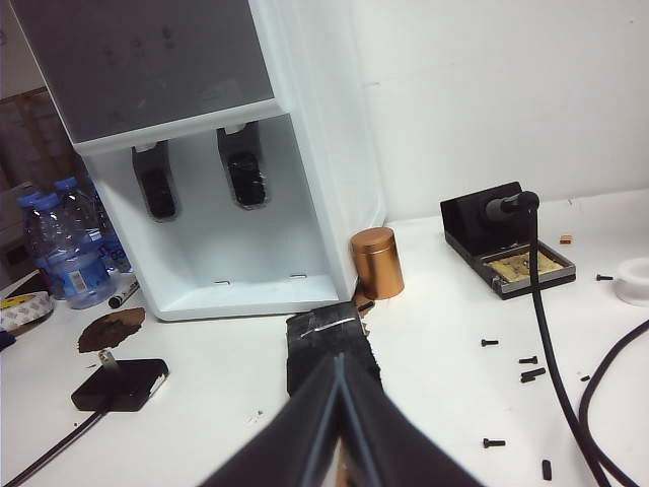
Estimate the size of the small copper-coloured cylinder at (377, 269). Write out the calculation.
Actual size ~ 7.4 cm
Opposite edges: (370, 228), (383, 298)
Size in pixels = sqrt((383 - 370)**2 + (298 - 228)**2) = 71 px
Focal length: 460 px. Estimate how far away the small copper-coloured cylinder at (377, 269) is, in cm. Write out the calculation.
Distance from the camera = focal length * actual size / size in pixels = 460 * 7.4 / 71 = 47.9 cm
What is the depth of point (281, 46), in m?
0.362
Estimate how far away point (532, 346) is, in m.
0.361
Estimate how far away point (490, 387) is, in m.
0.333
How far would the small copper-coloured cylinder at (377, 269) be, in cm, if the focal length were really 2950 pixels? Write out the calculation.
Distance from the camera = focal length * actual size / size in pixels = 2950 * 7.4 / 71 = 307.5 cm
